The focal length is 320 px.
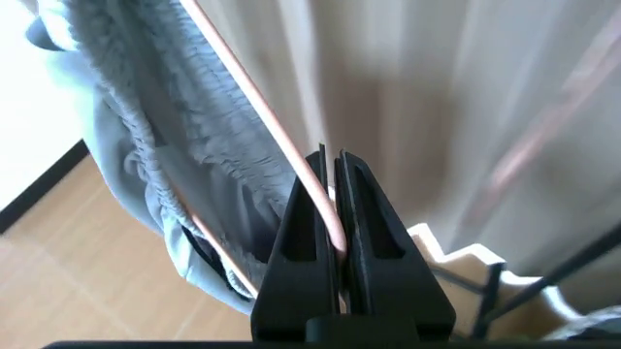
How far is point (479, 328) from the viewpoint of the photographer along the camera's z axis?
3.001ft

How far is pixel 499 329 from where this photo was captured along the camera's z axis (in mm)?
890

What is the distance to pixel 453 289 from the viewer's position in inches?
39.92
